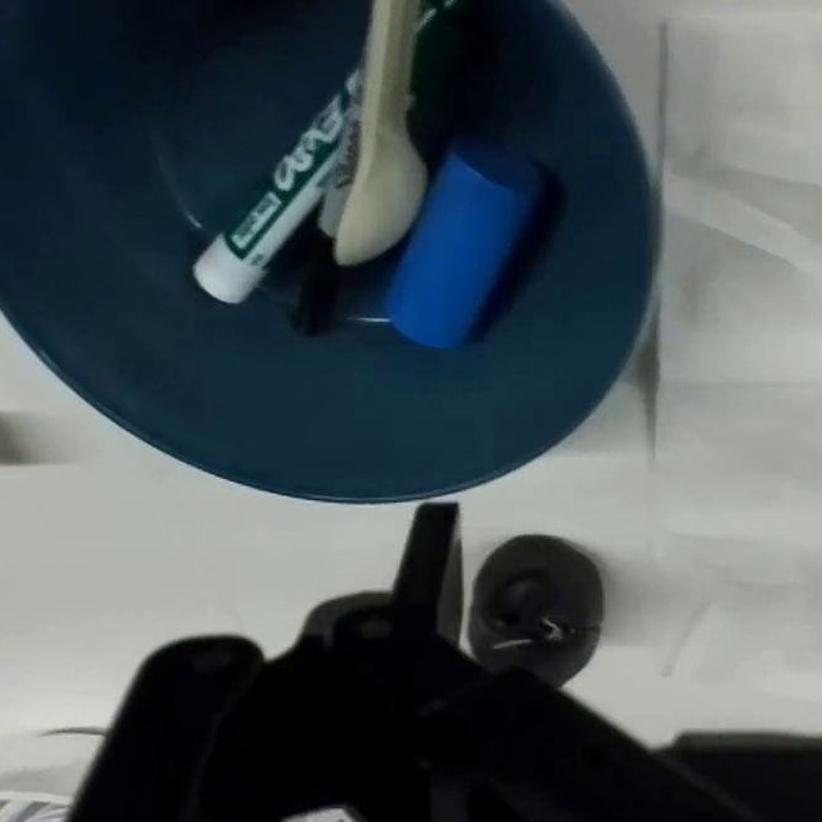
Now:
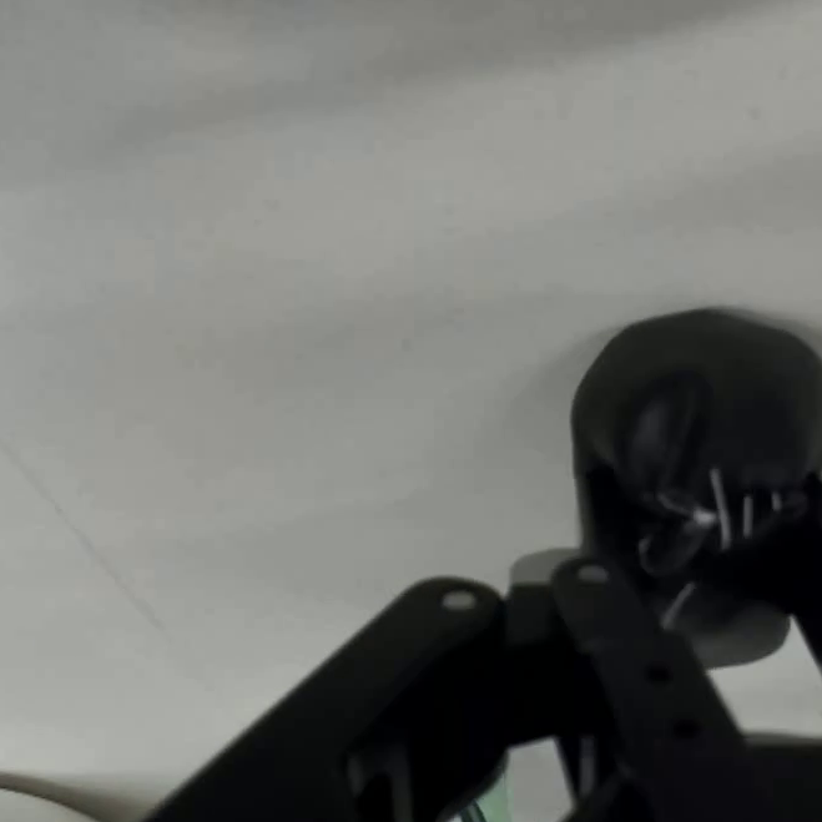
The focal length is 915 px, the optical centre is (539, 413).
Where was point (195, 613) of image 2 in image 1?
[272, 646]
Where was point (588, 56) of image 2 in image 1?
hidden
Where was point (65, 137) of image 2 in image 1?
hidden
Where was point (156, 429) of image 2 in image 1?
[284, 560]
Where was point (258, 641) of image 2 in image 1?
hidden
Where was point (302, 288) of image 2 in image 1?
[372, 514]
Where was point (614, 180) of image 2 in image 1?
[512, 493]
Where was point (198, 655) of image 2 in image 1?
hidden
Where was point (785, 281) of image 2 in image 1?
[581, 534]
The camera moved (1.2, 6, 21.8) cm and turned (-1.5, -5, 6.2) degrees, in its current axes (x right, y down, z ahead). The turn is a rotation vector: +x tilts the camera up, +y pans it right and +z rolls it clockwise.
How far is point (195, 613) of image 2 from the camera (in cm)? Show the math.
In image 1: (272, 646)
Lens distortion: small
Corrected for the turn = (272, 646) rotated by (1.5, 5, -6.2) degrees = (382, 639)
Parallax in x = 382 - 195 = 187 px
Pixels from centre = 382 - 539 = -157 px
Depth = (focal length * move right - pixels from centre * move ahead) / parallax = (915 * 1.2 - (-157) * 21.8) / 187 = (1098 - (-3422.6)) / 187 = 4520.6 / 187 = 24.2 cm
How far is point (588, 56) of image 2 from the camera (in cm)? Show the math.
In image 1: hidden, so can't triangulate
Depth by eye ~ 13.7 cm
